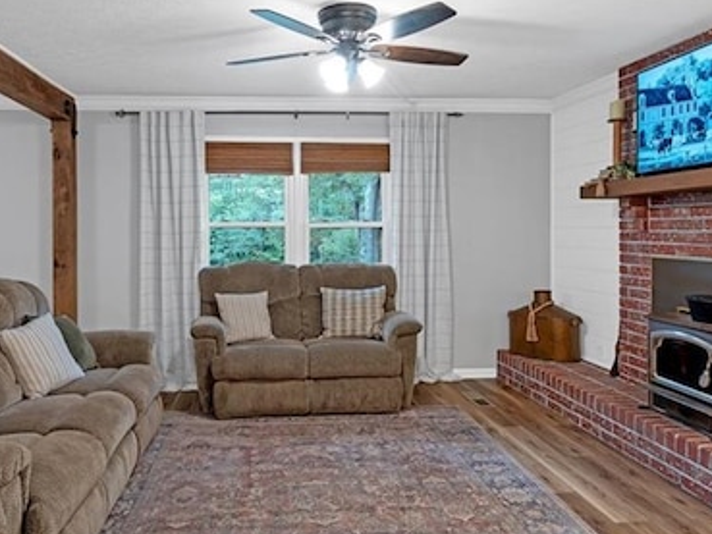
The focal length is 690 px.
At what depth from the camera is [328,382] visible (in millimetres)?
4683

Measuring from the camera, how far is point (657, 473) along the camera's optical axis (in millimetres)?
3690

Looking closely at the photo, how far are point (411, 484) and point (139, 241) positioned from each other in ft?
10.2

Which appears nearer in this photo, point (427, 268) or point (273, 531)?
point (273, 531)

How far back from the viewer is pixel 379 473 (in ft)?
11.9

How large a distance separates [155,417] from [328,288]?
1746mm

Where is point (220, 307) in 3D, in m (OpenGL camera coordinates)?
(-1.01, -0.30, -5.08)

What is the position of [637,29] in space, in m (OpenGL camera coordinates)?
(1.55, 1.32, -3.93)

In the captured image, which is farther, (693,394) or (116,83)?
(116,83)

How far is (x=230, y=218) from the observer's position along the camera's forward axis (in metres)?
5.75

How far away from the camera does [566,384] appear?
4.71 metres

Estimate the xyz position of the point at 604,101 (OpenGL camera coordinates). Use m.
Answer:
(1.81, 1.22, -5.20)

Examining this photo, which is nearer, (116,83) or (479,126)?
(116,83)

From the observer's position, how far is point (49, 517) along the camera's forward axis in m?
2.10

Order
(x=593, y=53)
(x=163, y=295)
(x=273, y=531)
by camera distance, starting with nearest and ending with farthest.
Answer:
1. (x=273, y=531)
2. (x=593, y=53)
3. (x=163, y=295)

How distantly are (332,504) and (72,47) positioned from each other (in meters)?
2.96

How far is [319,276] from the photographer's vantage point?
17.6ft

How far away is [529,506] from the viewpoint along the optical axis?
10.6ft

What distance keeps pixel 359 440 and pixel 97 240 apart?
2814 millimetres

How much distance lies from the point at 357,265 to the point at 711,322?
8.26 ft

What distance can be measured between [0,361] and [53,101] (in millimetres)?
2380

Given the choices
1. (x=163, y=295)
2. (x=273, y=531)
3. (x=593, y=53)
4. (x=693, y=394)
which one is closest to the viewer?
(x=273, y=531)

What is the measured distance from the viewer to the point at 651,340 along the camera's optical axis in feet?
13.6
